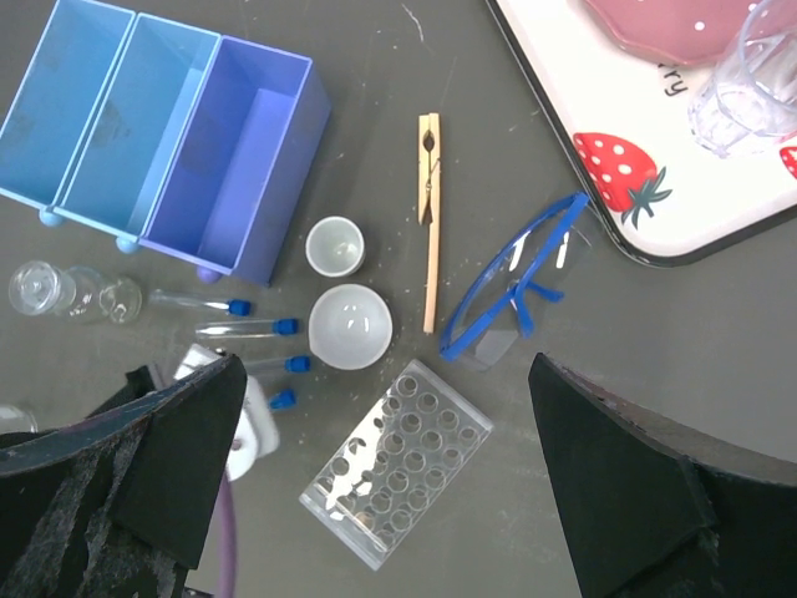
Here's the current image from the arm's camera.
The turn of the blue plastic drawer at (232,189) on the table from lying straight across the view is 71 deg.
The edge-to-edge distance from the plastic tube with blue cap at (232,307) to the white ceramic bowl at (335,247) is 0.069 metres.
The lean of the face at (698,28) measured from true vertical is 88 deg.
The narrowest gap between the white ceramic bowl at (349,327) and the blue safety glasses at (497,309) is 0.037 metres.
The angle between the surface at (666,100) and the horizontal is 1 deg.
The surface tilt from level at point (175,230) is 89 deg.
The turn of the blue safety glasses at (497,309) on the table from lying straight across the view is 48 deg.
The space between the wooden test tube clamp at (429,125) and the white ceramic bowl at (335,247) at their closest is 0.045 metres.
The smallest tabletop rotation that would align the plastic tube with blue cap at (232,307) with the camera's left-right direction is 8 deg.
